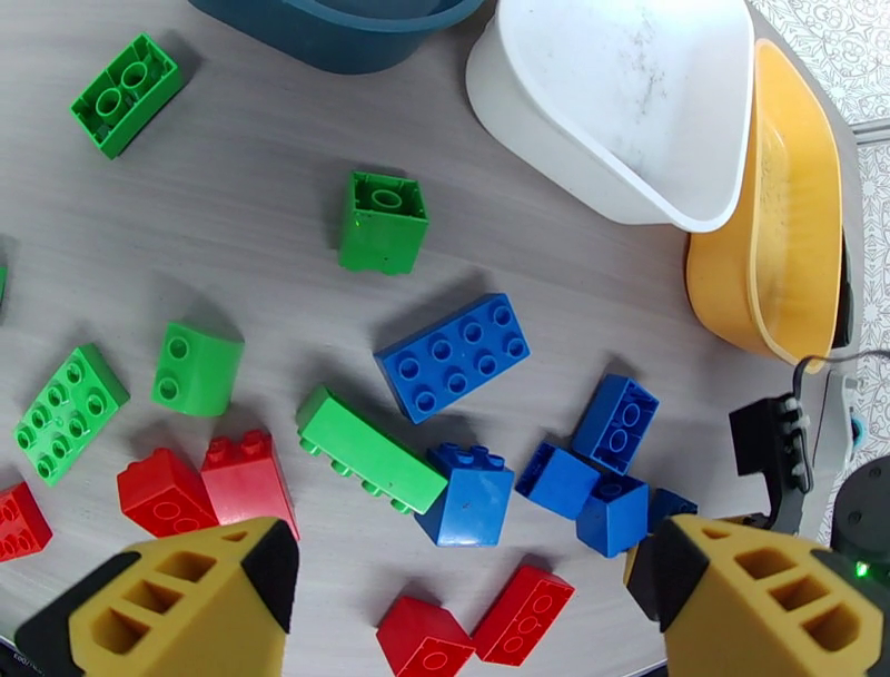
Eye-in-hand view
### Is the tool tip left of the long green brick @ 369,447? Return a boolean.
False

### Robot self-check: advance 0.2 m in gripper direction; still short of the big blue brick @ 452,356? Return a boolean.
False

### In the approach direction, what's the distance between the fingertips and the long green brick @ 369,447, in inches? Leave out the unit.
3.1

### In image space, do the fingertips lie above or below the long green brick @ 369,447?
Below

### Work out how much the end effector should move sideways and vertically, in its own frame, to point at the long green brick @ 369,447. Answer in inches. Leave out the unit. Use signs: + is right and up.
(-1.4, -1.5)

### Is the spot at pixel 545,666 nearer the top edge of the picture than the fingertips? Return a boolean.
False

